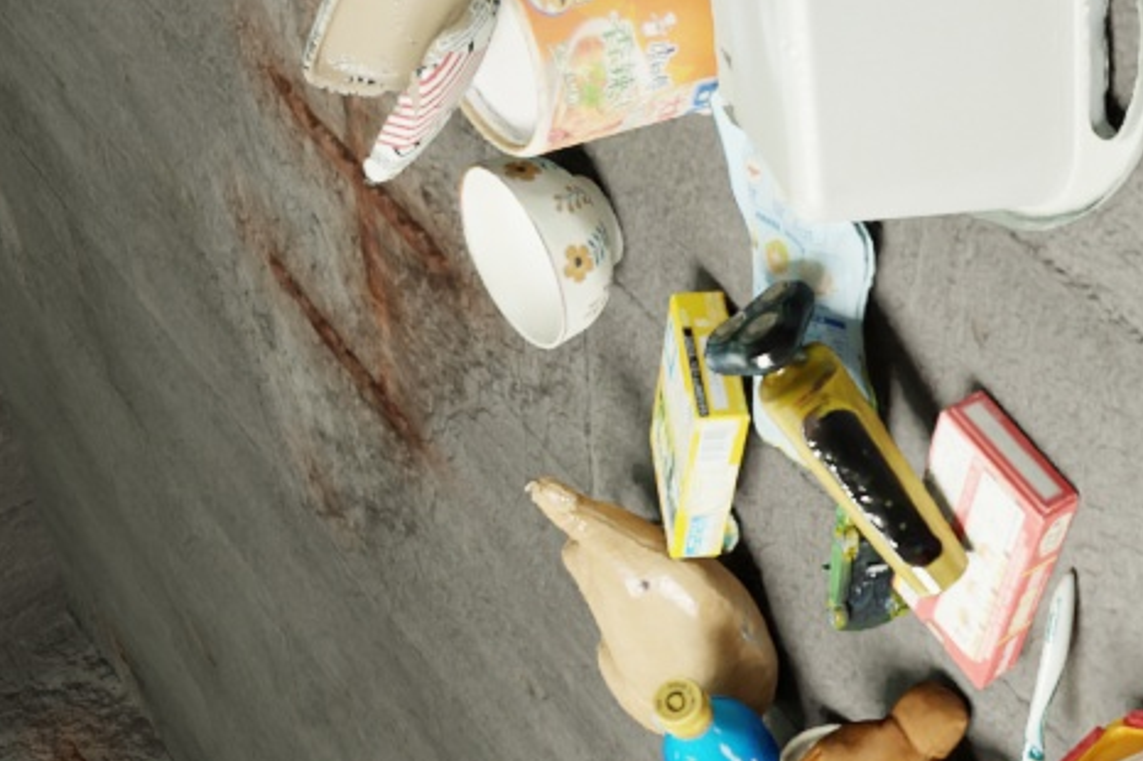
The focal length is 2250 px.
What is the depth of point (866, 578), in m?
1.16
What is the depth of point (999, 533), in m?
1.08
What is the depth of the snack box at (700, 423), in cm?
125.6
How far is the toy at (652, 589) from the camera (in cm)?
135.3
